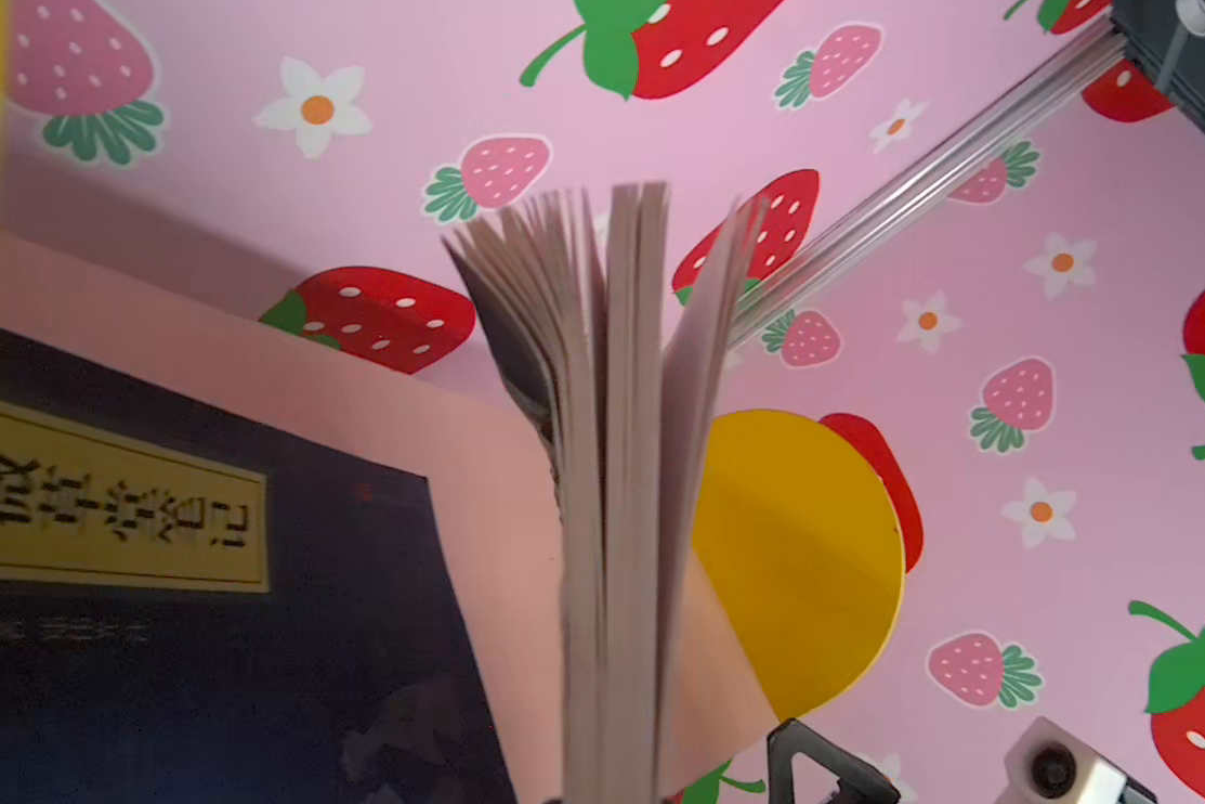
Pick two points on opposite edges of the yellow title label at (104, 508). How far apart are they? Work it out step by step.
Actual size ≈ 2.9 cm
Opposite edges: (98, 583), (111, 434)
Apparent size = √((111 - 98)² + (583 - 434)²) = 150 px
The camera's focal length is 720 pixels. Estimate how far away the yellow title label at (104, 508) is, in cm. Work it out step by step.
Distance from the camera = focal length × actual size / apparent size = 720 × 2.9 / 150 = 13.9 cm
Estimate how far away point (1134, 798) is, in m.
0.29
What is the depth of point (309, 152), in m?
0.44
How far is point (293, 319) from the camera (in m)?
0.55
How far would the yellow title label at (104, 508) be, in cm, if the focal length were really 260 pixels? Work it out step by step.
Distance from the camera = focal length × actual size / apparent size = 260 × 2.9 / 150 = 5.0 cm
